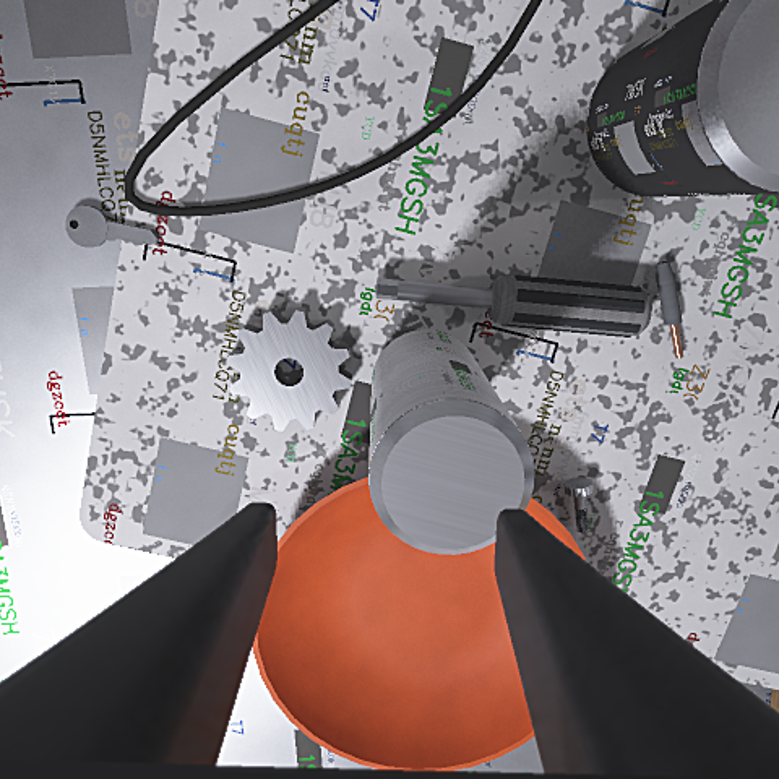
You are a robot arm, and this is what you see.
- Do we move right or left to line up with the screwdriver at [539, 302]?
- right
- how far is the hand from the can at [442, 447] at the finger tips
- approx. 8.1 centimetres
- Starting from the current fingertip position, how should the arm move in the gripper frame to reach the can at [757, 98]?
- 10.7 centimetres to the right, 9.3 centimetres up, 9.3 centimetres forward
- Compute the x-y correction (gripper frame, no approach) needed to point the gripper at the bowl at [391, 641].
- 0.0 centimetres to the right, 16.7 centimetres down
- To aim at the plug at [669, 304], must I shift up or down in what my camera sees?
- up
- What is the two-direction offset between the gripper axis and pixel [417, 200]?
- 1.2 centimetres to the right, 6.6 centimetres up
- What's the move from fingertips to the key at [103, 229], per gripper axis?
- 13.4 centimetres to the left, 5.3 centimetres up, 20.6 centimetres forward
